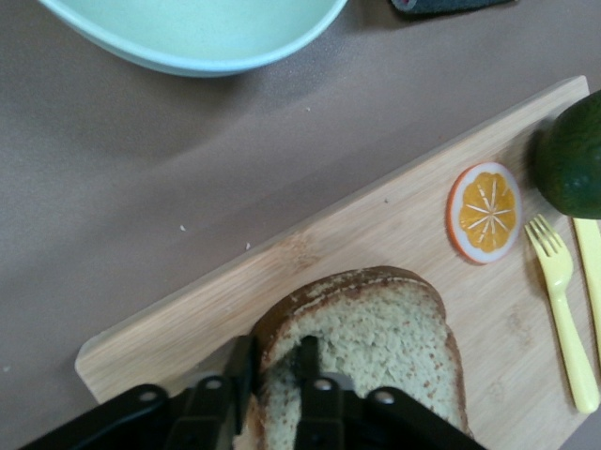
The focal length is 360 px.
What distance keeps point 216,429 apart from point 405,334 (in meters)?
0.106

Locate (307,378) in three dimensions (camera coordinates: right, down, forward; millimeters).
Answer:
(2, 52, 124)

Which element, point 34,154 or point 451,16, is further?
point 451,16

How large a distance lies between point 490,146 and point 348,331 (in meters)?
0.139

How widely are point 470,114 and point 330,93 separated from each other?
95 mm

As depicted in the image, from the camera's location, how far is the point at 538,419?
252mm

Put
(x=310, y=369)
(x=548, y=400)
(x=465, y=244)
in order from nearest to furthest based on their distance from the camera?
(x=310, y=369) < (x=465, y=244) < (x=548, y=400)

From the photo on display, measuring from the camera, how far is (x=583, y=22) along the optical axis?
254 millimetres

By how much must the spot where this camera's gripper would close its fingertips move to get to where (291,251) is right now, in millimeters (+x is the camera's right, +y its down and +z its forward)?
(6, -48, 5)

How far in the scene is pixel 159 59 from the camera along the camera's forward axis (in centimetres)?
10.1

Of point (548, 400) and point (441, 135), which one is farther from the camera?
point (548, 400)

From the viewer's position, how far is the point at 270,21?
5.43 inches

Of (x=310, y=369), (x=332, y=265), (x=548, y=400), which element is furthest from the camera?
(x=548, y=400)

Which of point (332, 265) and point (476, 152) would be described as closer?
point (332, 265)

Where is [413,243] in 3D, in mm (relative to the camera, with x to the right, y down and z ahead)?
(59, 9, 194)

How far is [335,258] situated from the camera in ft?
0.583

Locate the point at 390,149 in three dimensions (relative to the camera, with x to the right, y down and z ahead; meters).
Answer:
(0.048, -0.042, 0.200)

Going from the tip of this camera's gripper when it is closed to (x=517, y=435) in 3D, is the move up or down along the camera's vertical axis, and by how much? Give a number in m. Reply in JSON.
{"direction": "down", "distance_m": 0.083}

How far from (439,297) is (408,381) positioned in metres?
0.043

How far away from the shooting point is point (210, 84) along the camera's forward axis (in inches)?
6.33

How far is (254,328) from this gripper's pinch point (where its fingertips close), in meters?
0.018

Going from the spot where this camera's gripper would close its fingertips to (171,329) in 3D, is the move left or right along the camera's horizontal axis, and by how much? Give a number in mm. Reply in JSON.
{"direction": "left", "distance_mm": 44}

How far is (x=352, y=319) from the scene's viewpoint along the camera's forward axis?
0.529ft

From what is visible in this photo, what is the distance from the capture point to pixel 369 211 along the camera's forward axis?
183 mm

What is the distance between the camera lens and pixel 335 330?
6.25 inches

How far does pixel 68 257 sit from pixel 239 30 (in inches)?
4.46

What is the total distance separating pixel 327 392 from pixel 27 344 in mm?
119
